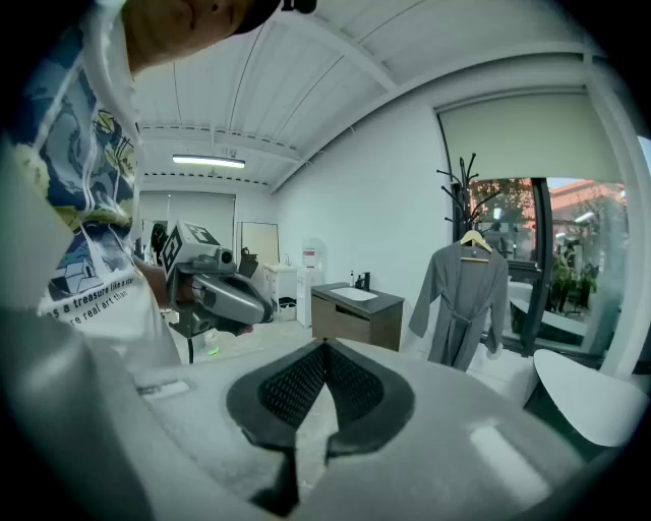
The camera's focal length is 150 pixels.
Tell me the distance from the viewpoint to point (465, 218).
0.67 m
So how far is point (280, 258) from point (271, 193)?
1.85 m
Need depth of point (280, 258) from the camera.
3.62 m
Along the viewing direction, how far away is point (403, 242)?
1.21 m
